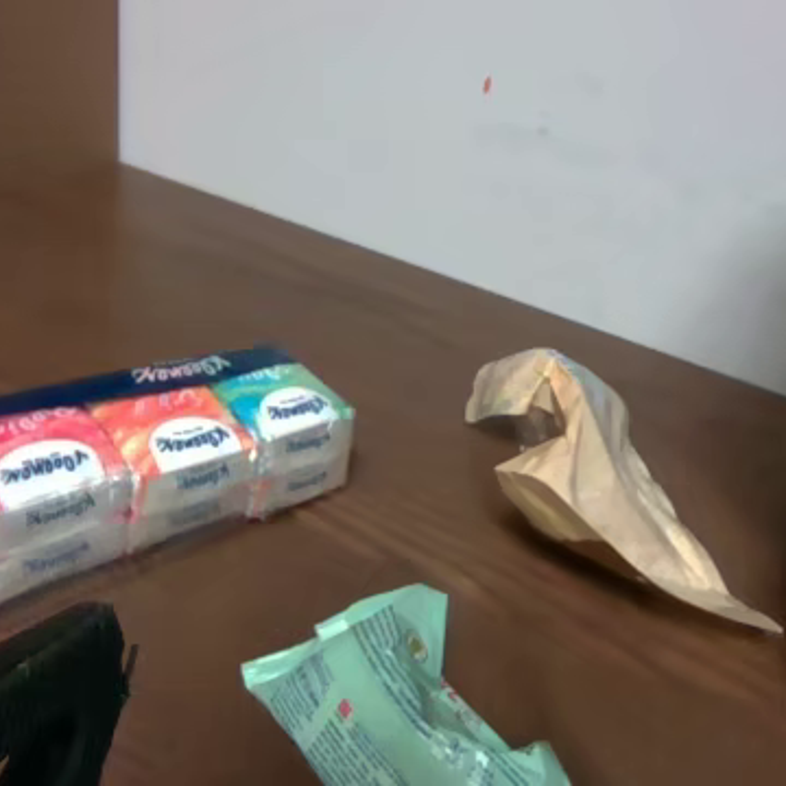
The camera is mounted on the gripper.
lateral/vertical alignment correction for the light green packet located at column 354, row 691
[cm] Use signs: + is right and up.
[-3.7, -12.0]

L/R offset to the beige packet located at column 577, row 481 from the tips (cm)? Use signs: + is right.
+5.3

How far should the end effector advance along its axis to be level with the light green packet located at column 354, row 691 (cm)?
9.7

How far is the beige packet located at column 577, row 481 in front of your fingers, counting only the gripper's forward direction (cm)?
21.9

